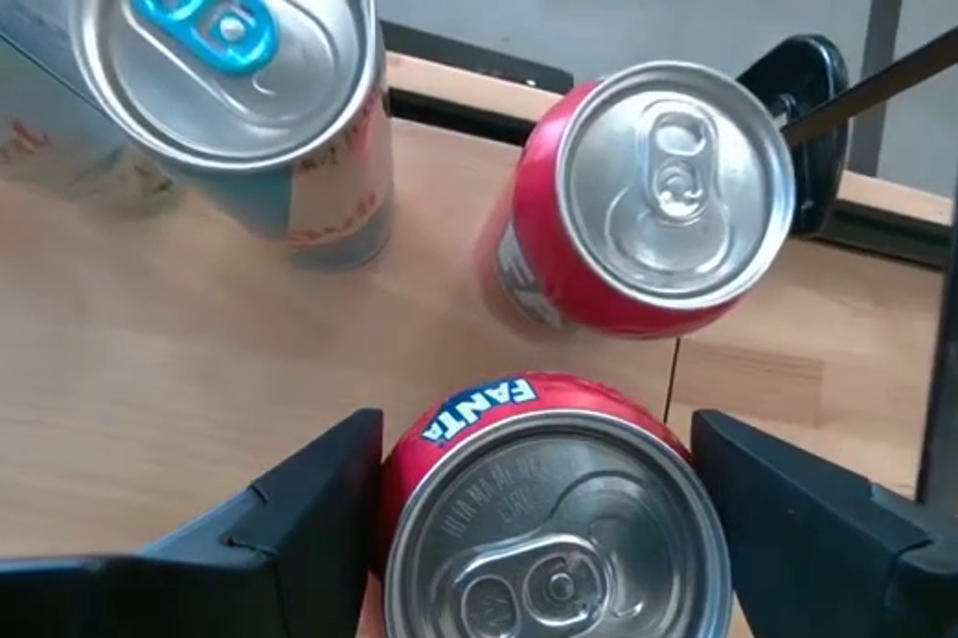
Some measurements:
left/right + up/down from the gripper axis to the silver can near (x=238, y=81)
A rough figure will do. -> left: 6 cm, up: 6 cm
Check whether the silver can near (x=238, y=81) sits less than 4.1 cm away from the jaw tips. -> no
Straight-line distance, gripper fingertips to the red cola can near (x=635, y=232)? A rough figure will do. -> roughly 5 cm
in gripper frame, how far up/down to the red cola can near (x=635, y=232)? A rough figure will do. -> up: 3 cm
